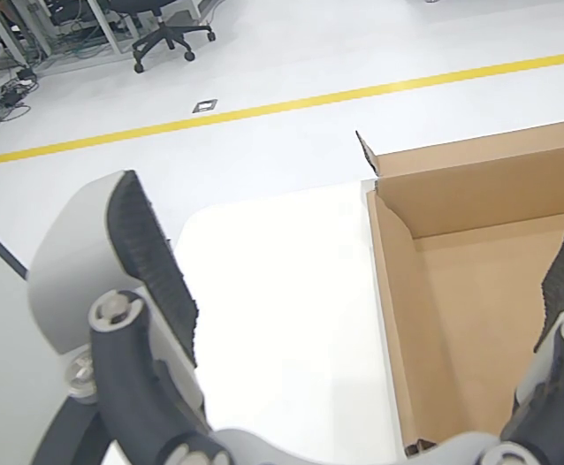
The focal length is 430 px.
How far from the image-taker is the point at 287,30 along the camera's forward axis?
9.439 feet

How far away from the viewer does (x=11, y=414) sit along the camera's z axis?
533 mm

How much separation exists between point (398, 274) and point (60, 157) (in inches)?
95.76

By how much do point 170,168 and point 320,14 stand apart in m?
1.779

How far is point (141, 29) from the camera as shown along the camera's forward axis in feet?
11.128

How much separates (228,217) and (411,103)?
1.601 m

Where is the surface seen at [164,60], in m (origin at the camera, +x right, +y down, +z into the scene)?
(-0.831, -1.217, 3.042)

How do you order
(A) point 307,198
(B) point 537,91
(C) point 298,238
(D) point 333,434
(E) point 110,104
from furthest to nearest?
(E) point 110,104 → (B) point 537,91 → (A) point 307,198 → (C) point 298,238 → (D) point 333,434

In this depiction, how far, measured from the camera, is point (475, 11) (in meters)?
2.348

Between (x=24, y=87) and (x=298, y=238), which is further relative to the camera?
(x=24, y=87)

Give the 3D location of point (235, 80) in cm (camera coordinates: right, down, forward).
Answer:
(-27.6, -89.9, 249.9)

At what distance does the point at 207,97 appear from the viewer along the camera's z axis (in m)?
2.436

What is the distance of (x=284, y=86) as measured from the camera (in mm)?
2291

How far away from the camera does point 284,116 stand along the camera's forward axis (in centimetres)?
204.5

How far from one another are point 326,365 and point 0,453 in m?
0.394

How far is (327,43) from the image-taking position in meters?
2.539

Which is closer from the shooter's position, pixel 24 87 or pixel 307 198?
pixel 307 198

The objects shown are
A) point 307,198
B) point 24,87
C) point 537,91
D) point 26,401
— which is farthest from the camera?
point 24,87

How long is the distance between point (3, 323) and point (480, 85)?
1919 millimetres

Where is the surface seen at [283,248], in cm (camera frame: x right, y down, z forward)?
(0.2, 1.7, 44.3)

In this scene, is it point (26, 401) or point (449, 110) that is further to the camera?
point (449, 110)

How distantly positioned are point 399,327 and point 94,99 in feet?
9.895

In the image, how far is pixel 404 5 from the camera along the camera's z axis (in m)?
2.683
